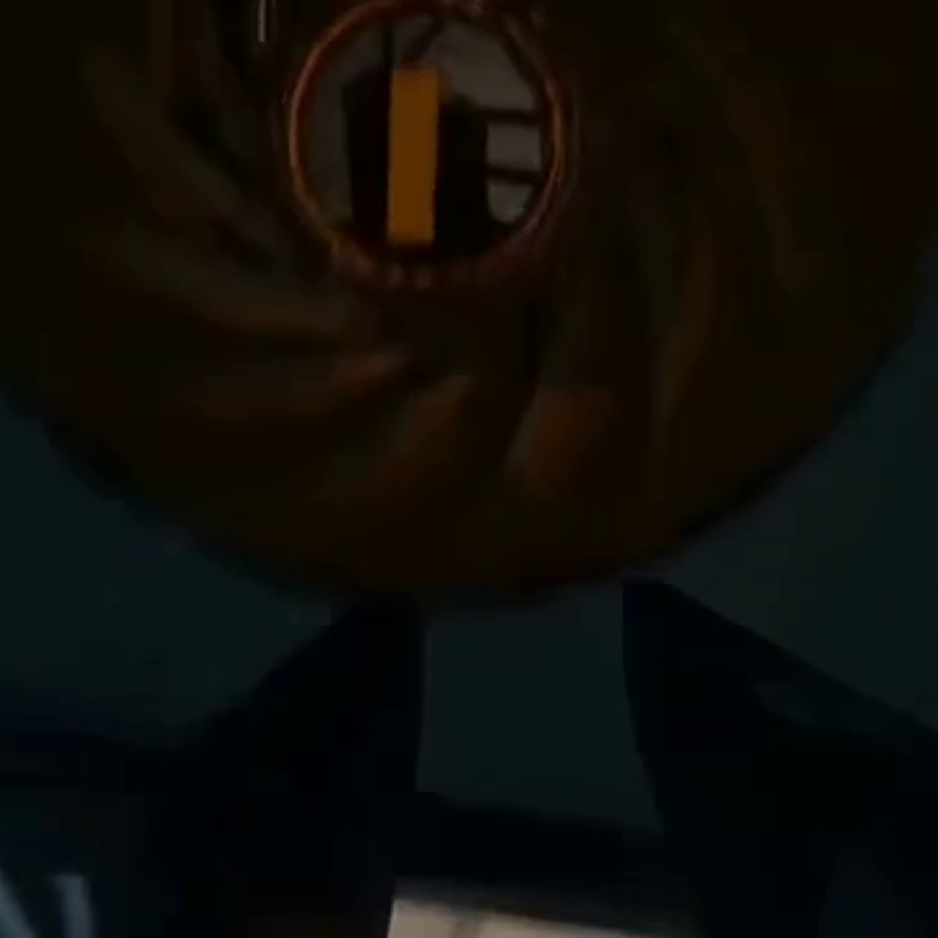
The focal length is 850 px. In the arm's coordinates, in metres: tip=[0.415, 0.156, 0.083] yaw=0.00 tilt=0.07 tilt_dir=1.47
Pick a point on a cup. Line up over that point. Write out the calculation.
Cup: at (402, 311)
Going straight down, the gripper lands at: (506, 461)
Offset right in the picture ≈ -0.022 m
Offset up in the picture ≈ 0.034 m
Picture right, in the arm's axes = (cos(yaw), sin(yaw)) = (cos(0.00), sin(0.00)) = (1.000, 0.000)
Picture up, in the arm's axes = (-sin(yaw), cos(yaw)) = (0.000, 1.000)
Move = offset right * picture right + offset up * picture up = -0.022 * (1.000, 0.000) + 0.034 * (0.000, 1.000) = (-0.022, 0.034) m
New position = tip + move = (0.415, 0.156) + (-0.022, 0.034) = (0.393, 0.190) m
Distance to move = sqrt((-0.022)^2 + 0.034^2) = 0.040 m
Already lined up (within 0.02 m)? 0.040 >= 0.02, so no
